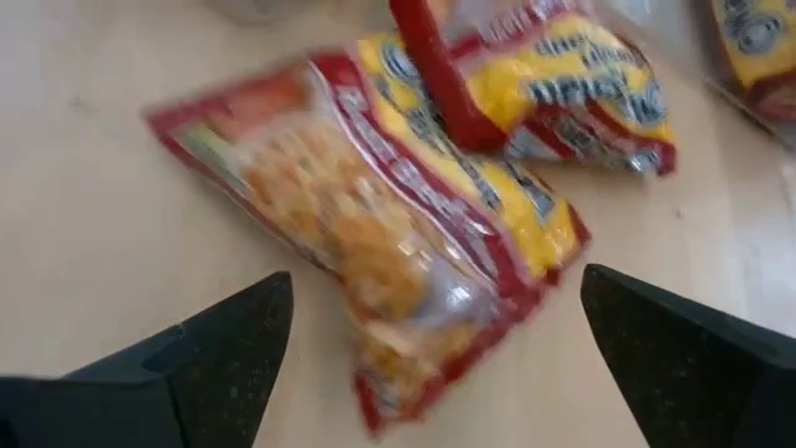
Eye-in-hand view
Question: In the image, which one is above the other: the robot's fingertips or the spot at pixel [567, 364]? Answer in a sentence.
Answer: In the image, the robot's fingertips are above the spot at pixel [567, 364].

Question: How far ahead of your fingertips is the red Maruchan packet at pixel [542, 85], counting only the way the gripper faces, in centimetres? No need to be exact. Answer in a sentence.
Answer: The forward distance from the fingertips along the gripper's axis to the red Maruchan packet at pixel [542, 85] is 7 cm.

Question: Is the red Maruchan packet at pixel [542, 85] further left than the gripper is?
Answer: Nope

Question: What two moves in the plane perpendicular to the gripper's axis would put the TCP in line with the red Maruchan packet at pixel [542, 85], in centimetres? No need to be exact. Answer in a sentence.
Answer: The alignment correction needed for the red Maruchan packet at pixel [542, 85] in the gripper's frame is 5 cm right and 5 cm up.

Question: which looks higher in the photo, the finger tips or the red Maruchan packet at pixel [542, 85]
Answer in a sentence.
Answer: In the photo, the red Maruchan packet at pixel [542, 85] appears higher than the finger tips.

